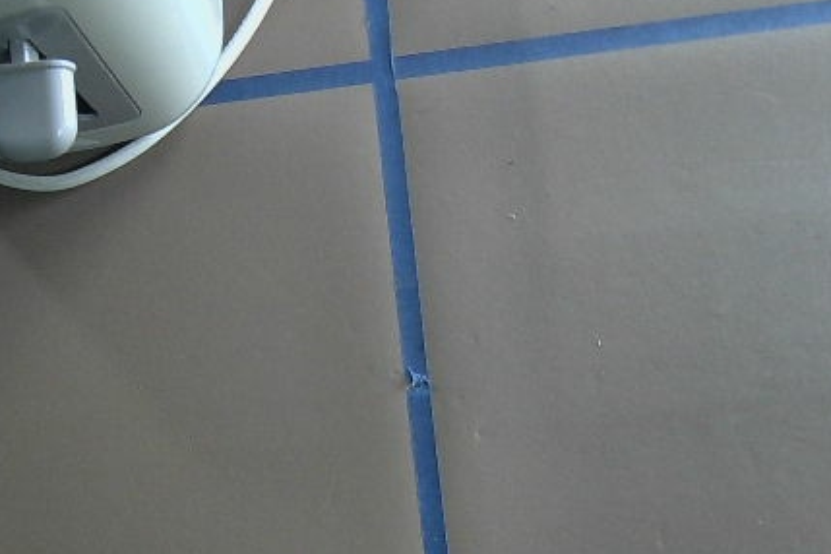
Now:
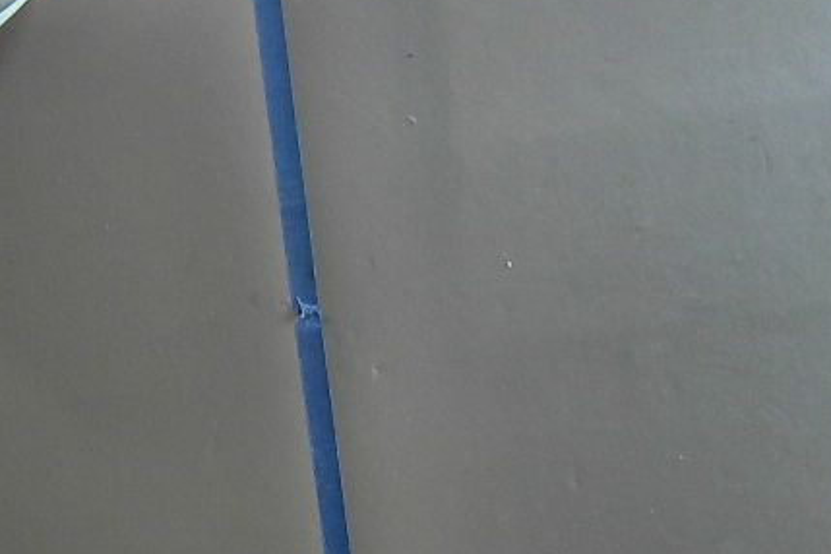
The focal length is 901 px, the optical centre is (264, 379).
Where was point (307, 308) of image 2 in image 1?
[417, 377]
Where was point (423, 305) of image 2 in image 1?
[521, 377]
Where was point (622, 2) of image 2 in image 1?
[697, 120]
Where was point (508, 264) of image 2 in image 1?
[597, 343]
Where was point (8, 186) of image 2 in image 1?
[162, 268]
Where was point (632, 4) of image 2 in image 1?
[706, 122]
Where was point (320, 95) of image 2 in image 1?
[432, 196]
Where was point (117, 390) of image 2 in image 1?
[247, 445]
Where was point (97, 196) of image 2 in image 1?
[237, 277]
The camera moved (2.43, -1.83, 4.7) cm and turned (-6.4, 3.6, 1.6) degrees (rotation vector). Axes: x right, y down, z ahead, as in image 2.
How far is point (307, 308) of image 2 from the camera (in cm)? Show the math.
In image 1: (417, 377)
Lens distortion: small
With the camera's turn undone = (417, 377) rotated by (6.4, -3.6, -1.6) degrees = (359, 273)
Shift in x = 359 − 307 = 52 px
Pixels from centre = 359 − 264 = 95 px
Depth = (focal length × move right − pixels from centre × move ahead) ÷ shift = (901 × 2.43 − 95 × 4.7) ÷ 52 = (2189.43 − 446.5) ÷ 52 = 1742.93 ÷ 52 = 33.5 cm
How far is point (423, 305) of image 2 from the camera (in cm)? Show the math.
In image 1: (521, 377)
Lens distortion: small
With the camera's turn undone = (521, 377) rotated by (6.4, -3.6, -1.6) degrees = (461, 270)
Shift in x = 461 − 423 = 38 px
Pixels from centre = 461 − 264 = 197 px
Depth = (focal length × move right − pixels from centre × move ahead) ÷ shift = (901 × 2.43 − 197 × 4.7) ÷ 38 = (2189.43 − 925.9) ÷ 38 = 1263.53 ÷ 38 = 33.3 cm
